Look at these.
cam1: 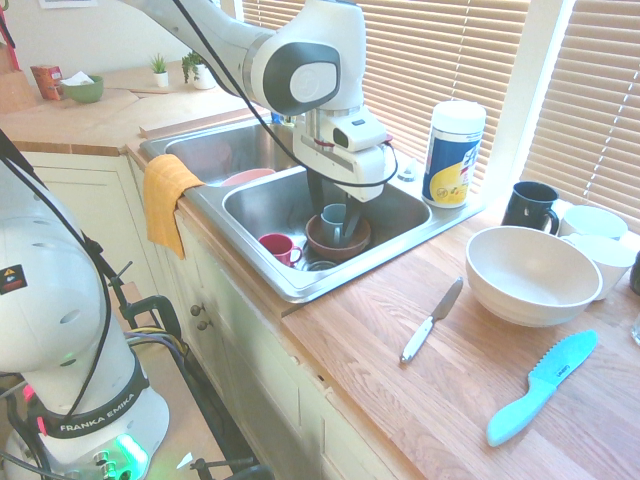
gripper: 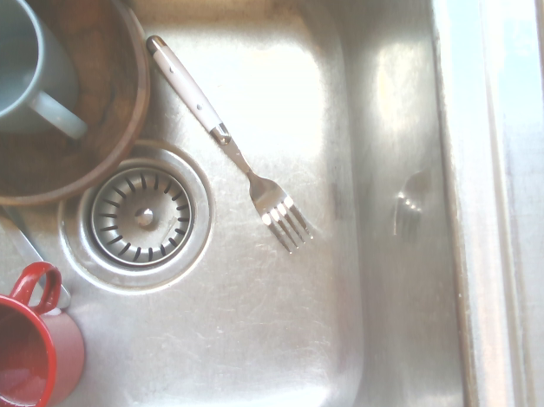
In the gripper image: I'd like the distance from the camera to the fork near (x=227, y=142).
16.1 inches or so.
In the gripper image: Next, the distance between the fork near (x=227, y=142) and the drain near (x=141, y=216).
Roughly 3.5 inches in a straight line.
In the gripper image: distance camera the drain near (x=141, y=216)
It's about 16.2 inches away.
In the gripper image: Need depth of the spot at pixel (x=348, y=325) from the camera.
16.0 inches.
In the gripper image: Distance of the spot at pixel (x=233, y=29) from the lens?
Close to 16.2 inches.
